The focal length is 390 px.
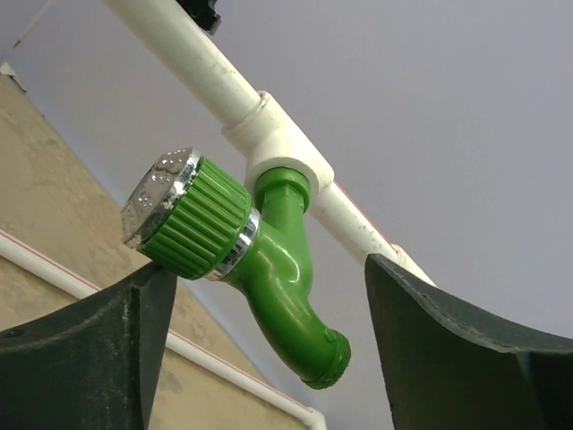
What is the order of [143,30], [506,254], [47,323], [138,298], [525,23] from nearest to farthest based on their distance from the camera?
[47,323] < [138,298] < [143,30] < [525,23] < [506,254]

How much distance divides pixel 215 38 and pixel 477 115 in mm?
421

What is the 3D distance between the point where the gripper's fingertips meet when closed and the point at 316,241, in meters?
0.540

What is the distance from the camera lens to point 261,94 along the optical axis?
8.13 inches

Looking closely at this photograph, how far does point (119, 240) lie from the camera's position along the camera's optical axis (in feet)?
2.134

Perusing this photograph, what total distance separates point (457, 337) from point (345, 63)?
1.917ft

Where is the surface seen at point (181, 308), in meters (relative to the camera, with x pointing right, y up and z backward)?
(-0.186, -0.165, -0.677)

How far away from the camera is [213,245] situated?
4.67 inches

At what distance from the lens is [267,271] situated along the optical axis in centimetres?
13.3

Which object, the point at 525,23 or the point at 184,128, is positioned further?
the point at 184,128

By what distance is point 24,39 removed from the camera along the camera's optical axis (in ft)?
2.221

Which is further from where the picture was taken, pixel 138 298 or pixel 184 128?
pixel 184 128

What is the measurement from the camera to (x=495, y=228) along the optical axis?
0.623 m

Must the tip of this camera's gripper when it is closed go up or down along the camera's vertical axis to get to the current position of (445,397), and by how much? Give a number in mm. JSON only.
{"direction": "down", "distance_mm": 21}

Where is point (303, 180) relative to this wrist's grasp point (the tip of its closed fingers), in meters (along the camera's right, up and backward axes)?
(0.014, 0.034, -0.039)

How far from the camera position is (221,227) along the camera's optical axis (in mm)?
118

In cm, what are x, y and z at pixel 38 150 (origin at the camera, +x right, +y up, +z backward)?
(-40.4, 10.4, -61.6)

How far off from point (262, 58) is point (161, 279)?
22.15 inches

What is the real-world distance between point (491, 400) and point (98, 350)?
77mm

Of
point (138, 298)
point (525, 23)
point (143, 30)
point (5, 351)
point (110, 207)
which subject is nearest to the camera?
point (5, 351)

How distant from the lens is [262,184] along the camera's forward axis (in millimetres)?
184

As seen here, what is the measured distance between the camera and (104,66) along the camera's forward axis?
666 millimetres

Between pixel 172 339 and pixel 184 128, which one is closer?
pixel 172 339

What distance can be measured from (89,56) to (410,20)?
52.9cm

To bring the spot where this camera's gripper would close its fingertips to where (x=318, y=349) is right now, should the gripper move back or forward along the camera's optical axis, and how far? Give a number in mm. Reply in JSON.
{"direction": "back", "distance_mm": 25}

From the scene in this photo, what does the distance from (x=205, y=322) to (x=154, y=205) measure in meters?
0.635

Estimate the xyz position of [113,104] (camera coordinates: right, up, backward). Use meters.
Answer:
(-0.307, 0.196, -0.680)
